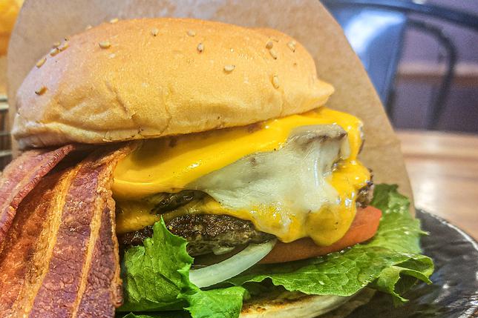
Please estimate the real-world length of the top bun seen at 162,83, taking its longest visible dimension. A rough figure will do. Tell me briefly.

Maybe 10 cm.

